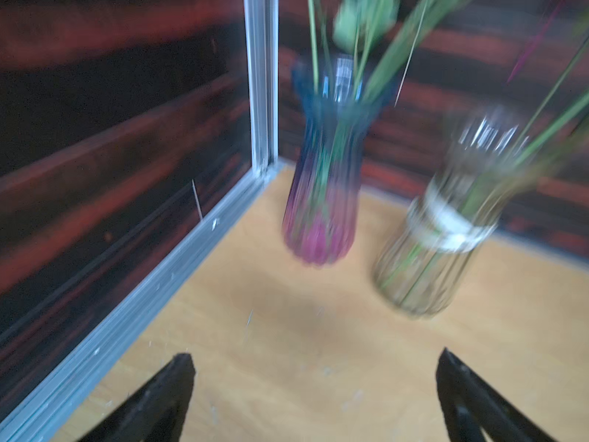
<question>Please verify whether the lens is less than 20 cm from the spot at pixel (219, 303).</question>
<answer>No</answer>
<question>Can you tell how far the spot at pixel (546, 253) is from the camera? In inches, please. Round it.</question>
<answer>It's roughly 16 in from the lens.</answer>
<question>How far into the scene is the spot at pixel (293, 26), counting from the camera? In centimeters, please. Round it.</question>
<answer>37 cm, roughly.</answer>
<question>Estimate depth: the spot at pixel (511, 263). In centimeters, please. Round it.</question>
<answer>I'd say 38 cm.</answer>
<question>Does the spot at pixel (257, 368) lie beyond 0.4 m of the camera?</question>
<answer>No</answer>
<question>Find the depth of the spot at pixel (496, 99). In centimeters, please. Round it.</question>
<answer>About 31 cm.</answer>
